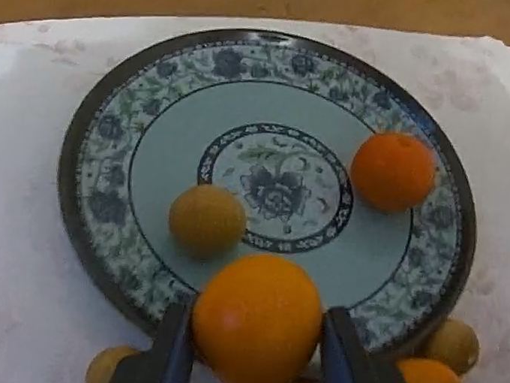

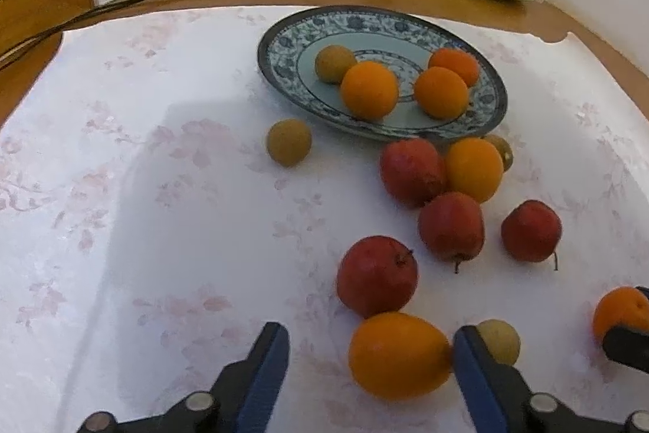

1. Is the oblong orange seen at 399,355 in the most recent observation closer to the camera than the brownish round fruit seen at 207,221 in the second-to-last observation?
Yes
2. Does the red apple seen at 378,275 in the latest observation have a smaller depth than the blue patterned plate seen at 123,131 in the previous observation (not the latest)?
Yes
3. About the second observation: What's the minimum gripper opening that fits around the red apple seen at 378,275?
0.030 m
